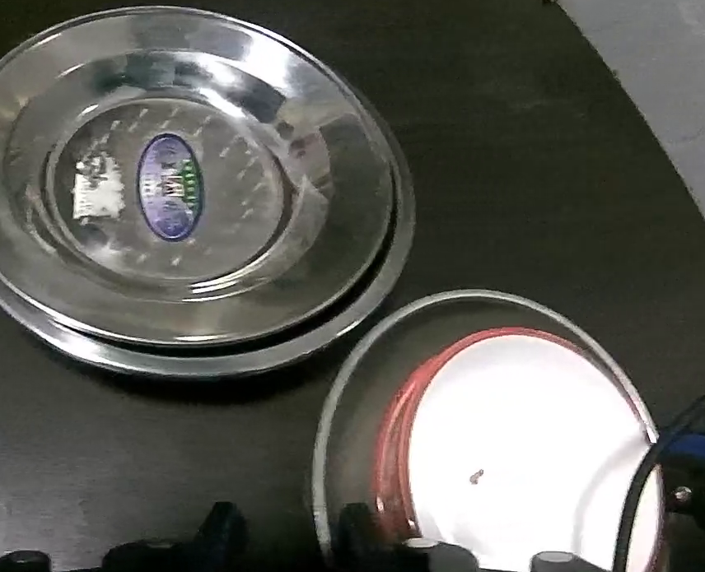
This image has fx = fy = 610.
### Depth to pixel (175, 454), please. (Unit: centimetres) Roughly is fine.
18 centimetres.

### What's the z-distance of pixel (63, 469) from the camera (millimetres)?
167 millimetres.

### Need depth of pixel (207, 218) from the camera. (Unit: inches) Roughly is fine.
8 inches.

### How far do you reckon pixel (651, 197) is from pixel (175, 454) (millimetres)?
329 millimetres.

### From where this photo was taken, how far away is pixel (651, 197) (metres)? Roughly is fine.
0.36 metres.

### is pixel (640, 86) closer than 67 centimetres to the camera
Yep.

